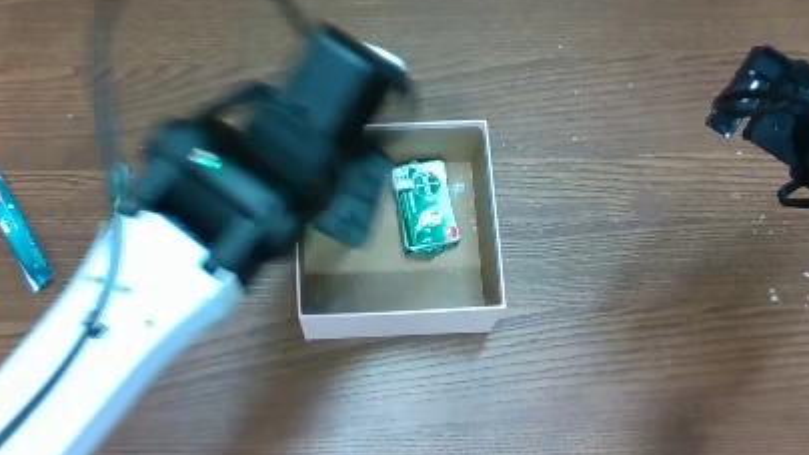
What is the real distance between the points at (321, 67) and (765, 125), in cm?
33.8
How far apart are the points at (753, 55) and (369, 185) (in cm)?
29.3
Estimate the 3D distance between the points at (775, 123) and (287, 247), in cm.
37.0
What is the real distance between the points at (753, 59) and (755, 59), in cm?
0.1
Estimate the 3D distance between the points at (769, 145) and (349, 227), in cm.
29.8
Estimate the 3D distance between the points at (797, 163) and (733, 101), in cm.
6.1
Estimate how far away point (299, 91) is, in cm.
49.0
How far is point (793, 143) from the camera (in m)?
0.632
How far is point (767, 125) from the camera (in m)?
0.634
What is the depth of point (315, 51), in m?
0.487
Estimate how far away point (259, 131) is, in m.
0.496
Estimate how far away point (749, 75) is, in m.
0.652
